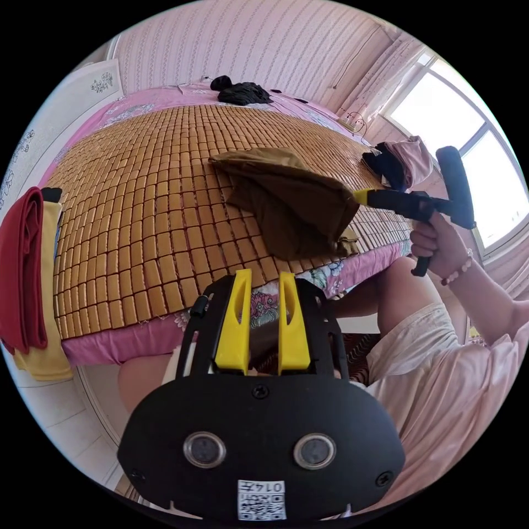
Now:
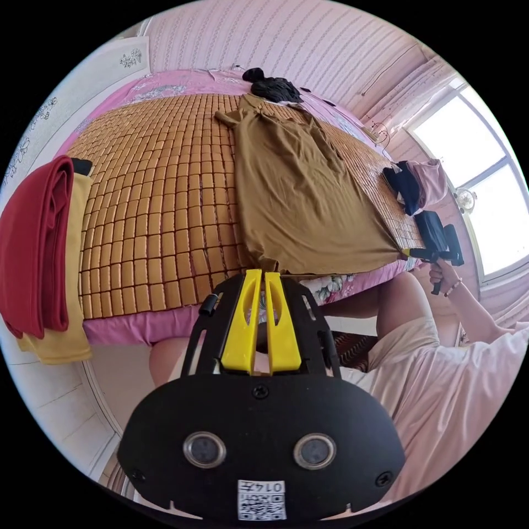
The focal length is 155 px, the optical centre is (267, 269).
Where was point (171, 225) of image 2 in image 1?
[127, 239]
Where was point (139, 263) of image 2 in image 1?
[99, 280]
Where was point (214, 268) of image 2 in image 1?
[167, 277]
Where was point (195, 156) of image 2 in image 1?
[153, 168]
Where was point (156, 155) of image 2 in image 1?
[119, 173]
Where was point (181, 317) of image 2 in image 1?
[142, 333]
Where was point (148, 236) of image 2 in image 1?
[107, 253]
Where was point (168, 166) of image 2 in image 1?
[128, 181]
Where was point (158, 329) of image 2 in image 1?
[123, 347]
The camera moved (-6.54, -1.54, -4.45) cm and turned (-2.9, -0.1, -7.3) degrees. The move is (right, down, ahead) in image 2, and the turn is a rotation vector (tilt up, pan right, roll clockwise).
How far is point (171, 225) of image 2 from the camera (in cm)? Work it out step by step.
Match in image 1: (127, 239)
Lens distortion: too large to triangulate
Depth by eye ~ 25.5 cm
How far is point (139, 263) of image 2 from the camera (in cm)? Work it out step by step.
Match in image 1: (99, 280)
Lens distortion: too large to triangulate
Depth by eye ~ 21.9 cm
